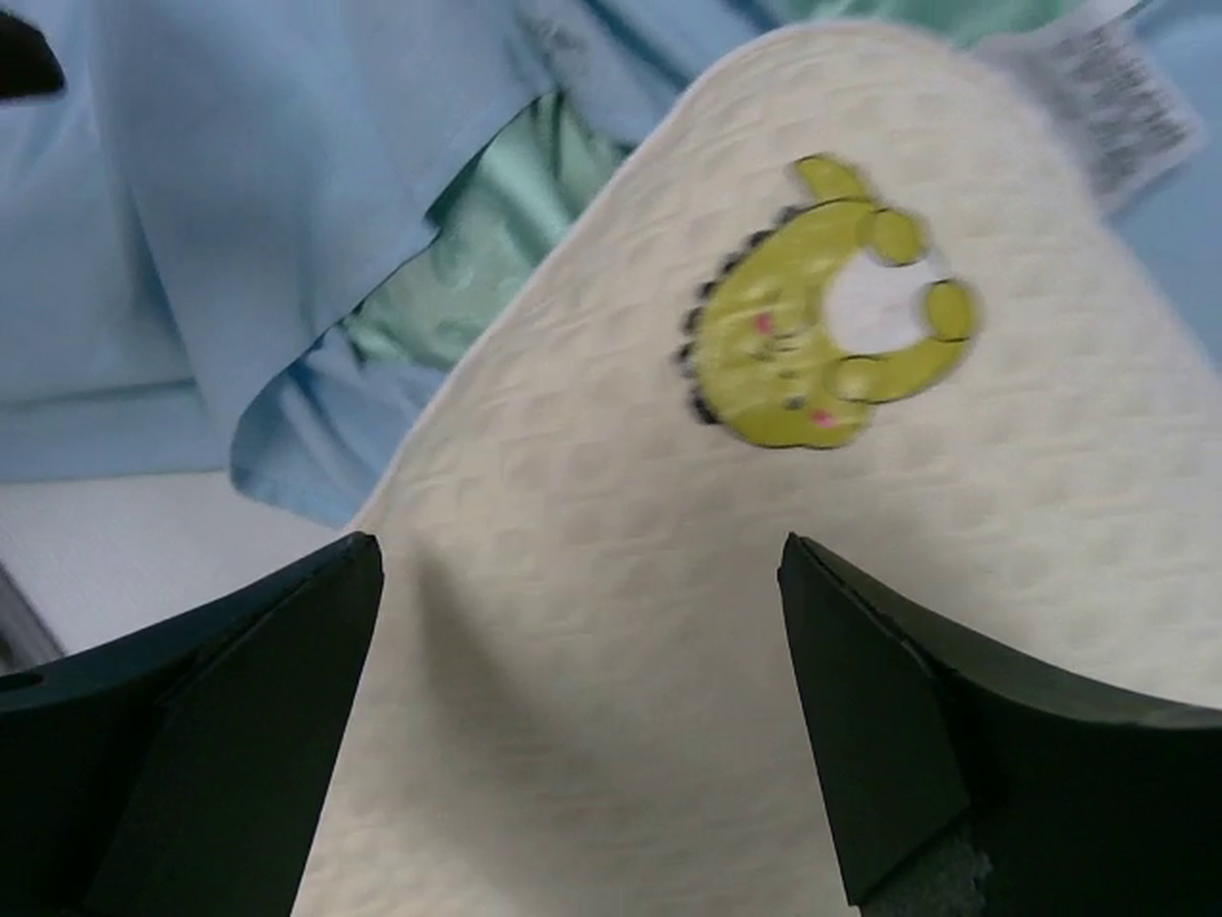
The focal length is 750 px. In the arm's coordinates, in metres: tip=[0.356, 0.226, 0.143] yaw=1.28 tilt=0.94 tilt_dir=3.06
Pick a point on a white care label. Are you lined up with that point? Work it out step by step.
White care label: pixel (1127, 123)
Going straight down, the gripper lands at: (603, 546)
Error right in the image ~ 0.136 m
Error up in the image ~ 0.126 m
Image right, in the arm's axes = (cos(yaw), sin(yaw)) = (cos(1.28), sin(1.28)) = (0.287, 0.958)
Image up, in the arm's axes = (-sin(yaw), cos(yaw)) = (-0.958, 0.287)
Move = error right * image right + error up * image up = 0.136 * (0.287, 0.958) + 0.126 * (-0.958, 0.287) = (-0.082, 0.166) m
Goal = tip + move = (0.356, 0.226) + (-0.082, 0.166) = (0.274, 0.392) m
Distance to move = sqrt((-0.082)**2 + 0.166**2) = 0.185 m
Lined up (within 0.02 m)? 0.185 >= 0.02, so no
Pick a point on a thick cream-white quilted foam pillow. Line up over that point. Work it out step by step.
Thick cream-white quilted foam pillow: pixel (579, 736)
Going straight down, the gripper lands at: (603, 546)
Error right in the image ~ -0.009 m
Error up in the image ~ -0.046 m
Image right, in the arm's axes = (cos(yaw), sin(yaw)) = (cos(1.28), sin(1.28)) = (0.287, 0.958)
Image up, in the arm's axes = (-sin(yaw), cos(yaw)) = (-0.958, 0.287)
Move = error right * image right + error up * image up = -0.009 * (0.287, 0.958) + (-0.046) * (-0.958, 0.287) = (0.041, -0.022) m
Goal = tip + move = (0.356, 0.226) + (0.041, -0.022) = (0.397, 0.204) m
Distance to move = sqrt(0.041**2 + (-0.022)**2) = 0.047 m
Lined up before moving (within 0.02 m)? 0.047 >= 0.02, so no
